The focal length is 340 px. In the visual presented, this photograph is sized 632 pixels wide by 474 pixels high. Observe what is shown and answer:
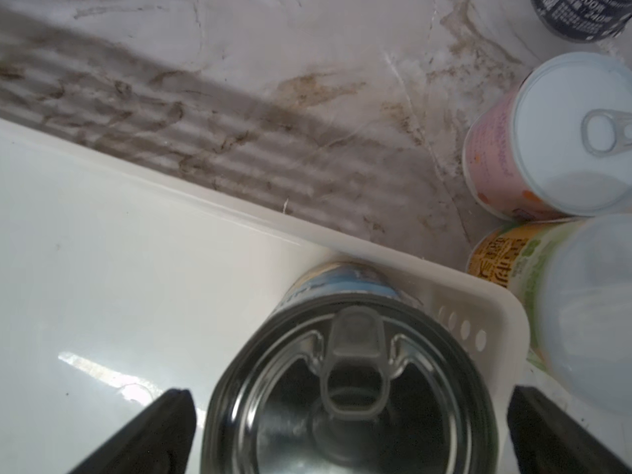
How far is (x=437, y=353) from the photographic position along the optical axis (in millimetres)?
100

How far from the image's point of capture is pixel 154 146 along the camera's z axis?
0.218 m

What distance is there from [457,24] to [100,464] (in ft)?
0.845

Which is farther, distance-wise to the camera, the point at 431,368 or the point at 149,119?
the point at 149,119

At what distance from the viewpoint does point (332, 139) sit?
0.212 metres

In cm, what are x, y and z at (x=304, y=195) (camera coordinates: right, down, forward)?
(-0.6, -2.5, 21.3)

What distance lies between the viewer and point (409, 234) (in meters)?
0.209

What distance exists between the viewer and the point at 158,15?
21.8 cm

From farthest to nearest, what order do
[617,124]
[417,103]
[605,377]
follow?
[417,103]
[617,124]
[605,377]

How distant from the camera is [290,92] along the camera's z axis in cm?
21.3

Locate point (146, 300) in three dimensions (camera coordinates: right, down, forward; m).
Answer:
(-0.099, 0.034, 0.216)

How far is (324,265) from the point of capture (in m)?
0.201

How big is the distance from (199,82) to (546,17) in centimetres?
23.0

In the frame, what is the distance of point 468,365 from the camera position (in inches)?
3.86

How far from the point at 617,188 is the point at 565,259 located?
5.8 centimetres

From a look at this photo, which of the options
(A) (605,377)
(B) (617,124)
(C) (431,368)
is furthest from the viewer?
(B) (617,124)

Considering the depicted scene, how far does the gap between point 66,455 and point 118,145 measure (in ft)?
0.561

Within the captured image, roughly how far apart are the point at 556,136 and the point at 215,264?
19.6 centimetres

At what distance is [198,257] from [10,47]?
0.553 ft

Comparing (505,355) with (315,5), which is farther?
(315,5)

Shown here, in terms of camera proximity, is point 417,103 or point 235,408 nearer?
point 235,408

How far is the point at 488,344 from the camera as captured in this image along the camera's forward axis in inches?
5.20

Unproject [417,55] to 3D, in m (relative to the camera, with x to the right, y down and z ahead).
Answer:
(0.067, -0.112, 0.208)
